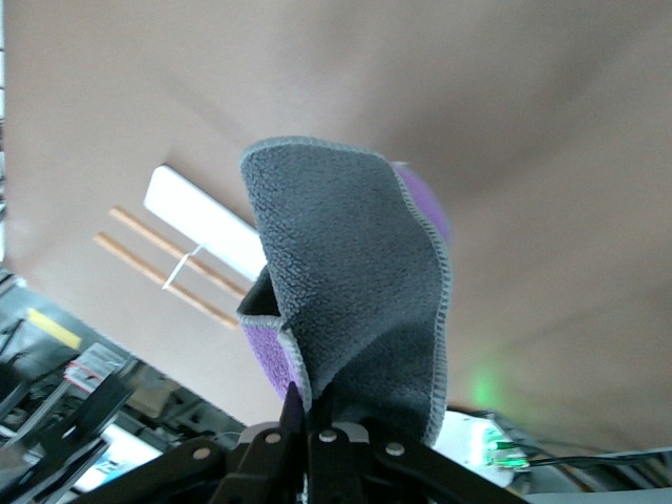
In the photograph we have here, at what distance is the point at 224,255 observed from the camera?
0.70 meters

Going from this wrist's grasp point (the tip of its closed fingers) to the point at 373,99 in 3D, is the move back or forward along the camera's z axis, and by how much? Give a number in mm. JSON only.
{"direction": "forward", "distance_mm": 279}

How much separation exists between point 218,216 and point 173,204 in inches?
3.29

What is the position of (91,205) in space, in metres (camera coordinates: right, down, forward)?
(-0.455, -0.089, 0.743)

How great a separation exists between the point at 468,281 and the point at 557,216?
0.15 meters

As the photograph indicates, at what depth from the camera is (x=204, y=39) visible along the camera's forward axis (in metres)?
0.46

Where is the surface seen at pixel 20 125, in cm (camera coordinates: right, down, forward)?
(-52.6, -21.2, 66.5)

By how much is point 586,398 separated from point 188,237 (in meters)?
0.71

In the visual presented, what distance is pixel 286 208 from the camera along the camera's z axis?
14.6 cm

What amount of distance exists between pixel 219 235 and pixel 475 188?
0.41 m

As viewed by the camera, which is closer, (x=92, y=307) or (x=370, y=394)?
(x=370, y=394)

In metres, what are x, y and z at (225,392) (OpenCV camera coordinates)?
(-0.306, 0.375, 1.095)

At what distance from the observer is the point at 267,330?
0.15 m

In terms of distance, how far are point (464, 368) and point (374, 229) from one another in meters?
0.62

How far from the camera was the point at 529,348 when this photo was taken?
614mm

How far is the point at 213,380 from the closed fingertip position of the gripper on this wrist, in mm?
995

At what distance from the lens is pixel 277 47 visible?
44.2cm

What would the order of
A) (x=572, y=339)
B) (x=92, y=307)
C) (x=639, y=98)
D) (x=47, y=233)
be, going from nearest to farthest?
1. (x=639, y=98)
2. (x=572, y=339)
3. (x=47, y=233)
4. (x=92, y=307)

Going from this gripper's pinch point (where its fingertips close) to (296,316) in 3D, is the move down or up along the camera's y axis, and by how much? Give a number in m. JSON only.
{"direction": "up", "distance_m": 0.038}

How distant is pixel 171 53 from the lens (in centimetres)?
48.8

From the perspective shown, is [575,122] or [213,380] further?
[213,380]

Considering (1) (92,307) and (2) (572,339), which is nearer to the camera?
(2) (572,339)

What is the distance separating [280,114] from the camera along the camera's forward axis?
49.4 cm

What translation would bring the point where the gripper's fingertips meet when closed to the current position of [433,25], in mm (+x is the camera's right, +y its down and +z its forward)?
(100, -275, 216)

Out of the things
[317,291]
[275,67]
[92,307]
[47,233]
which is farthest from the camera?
[92,307]

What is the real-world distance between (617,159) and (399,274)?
375mm

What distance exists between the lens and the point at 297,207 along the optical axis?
14.7 cm
